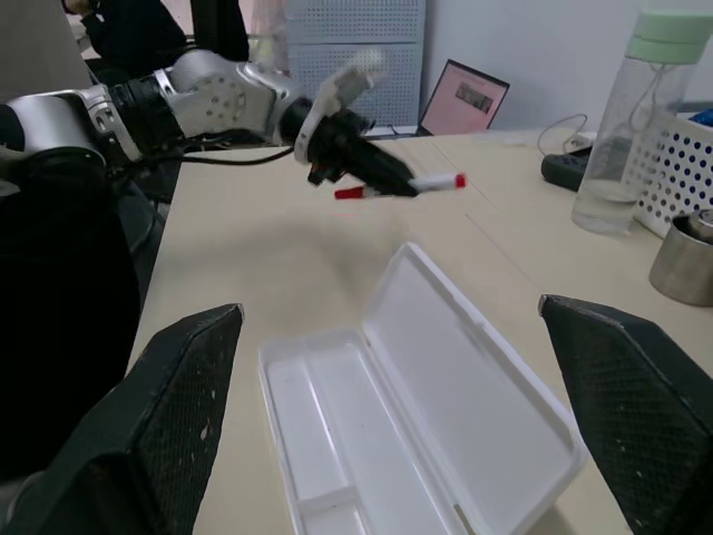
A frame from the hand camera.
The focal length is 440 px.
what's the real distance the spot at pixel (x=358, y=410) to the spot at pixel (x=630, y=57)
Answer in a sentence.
They're about 44.6cm apart.
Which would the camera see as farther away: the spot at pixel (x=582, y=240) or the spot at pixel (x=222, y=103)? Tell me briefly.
The spot at pixel (x=582, y=240).
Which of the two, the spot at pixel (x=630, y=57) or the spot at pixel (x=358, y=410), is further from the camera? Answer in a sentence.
The spot at pixel (x=630, y=57) is further.
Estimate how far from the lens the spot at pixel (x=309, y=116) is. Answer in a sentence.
The camera is 35.9cm from the spot at pixel (x=309, y=116).
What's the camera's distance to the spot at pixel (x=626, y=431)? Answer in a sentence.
It's 7.1cm away.
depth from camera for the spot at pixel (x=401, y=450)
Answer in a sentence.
The camera is 28.4cm from the spot at pixel (x=401, y=450).
